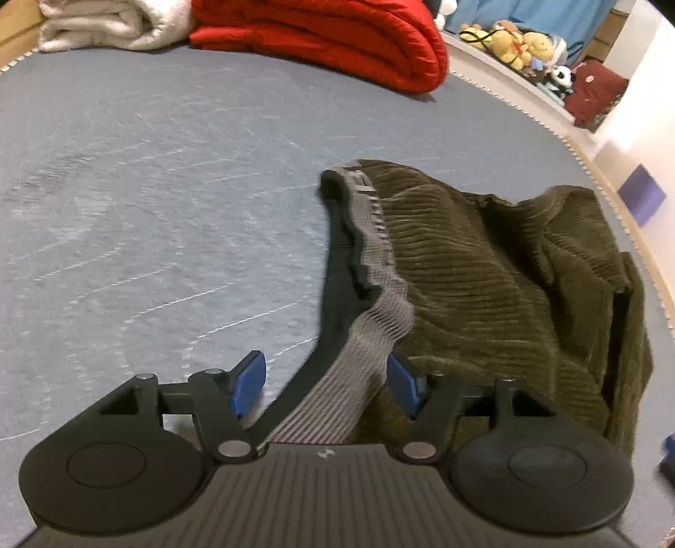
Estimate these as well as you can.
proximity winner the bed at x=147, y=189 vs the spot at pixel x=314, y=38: the bed at x=147, y=189
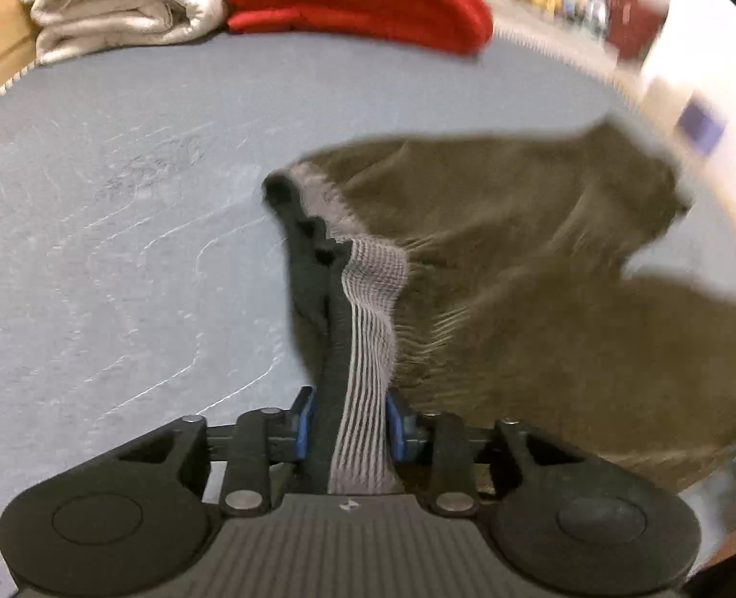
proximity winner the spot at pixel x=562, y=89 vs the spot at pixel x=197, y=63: the spot at pixel x=197, y=63
